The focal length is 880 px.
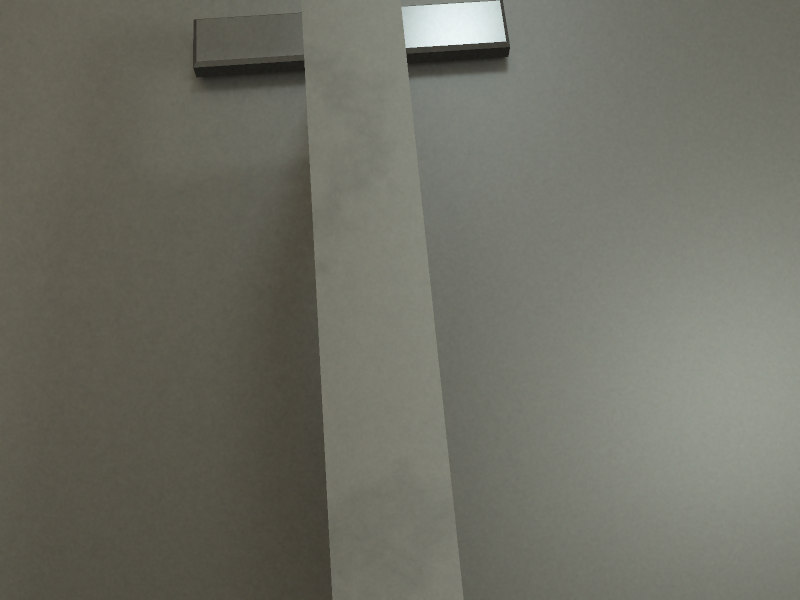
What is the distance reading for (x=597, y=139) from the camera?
0.437 metres

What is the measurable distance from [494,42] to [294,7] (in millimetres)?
109

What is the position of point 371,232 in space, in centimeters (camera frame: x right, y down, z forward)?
(-0.7, -1.7, 22.1)

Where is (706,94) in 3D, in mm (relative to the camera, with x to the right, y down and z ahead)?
(156, -105, 447)

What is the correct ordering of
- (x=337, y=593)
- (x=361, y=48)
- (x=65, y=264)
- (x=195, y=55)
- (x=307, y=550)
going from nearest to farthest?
(x=337, y=593) < (x=361, y=48) < (x=307, y=550) < (x=65, y=264) < (x=195, y=55)

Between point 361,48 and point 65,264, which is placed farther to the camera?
point 65,264

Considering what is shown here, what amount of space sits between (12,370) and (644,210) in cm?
30.1

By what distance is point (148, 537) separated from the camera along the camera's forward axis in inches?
14.31

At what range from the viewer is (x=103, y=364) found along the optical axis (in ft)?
1.284

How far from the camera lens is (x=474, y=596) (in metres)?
0.355

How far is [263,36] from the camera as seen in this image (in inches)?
17.49

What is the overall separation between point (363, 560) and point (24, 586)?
8.90 inches

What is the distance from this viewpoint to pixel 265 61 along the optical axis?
1.445 feet

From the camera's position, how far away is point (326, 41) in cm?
24.4

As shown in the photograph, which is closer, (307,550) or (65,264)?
(307,550)

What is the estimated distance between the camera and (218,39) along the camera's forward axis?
1.455ft

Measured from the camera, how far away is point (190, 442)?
14.90 inches

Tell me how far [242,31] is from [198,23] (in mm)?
23

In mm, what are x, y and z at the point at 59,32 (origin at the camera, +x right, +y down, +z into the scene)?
(-178, -140, 459)

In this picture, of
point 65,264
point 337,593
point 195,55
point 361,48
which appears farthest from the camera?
point 195,55

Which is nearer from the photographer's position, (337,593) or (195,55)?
(337,593)

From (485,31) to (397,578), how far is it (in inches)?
12.84

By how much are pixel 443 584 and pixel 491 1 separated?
34.2 cm
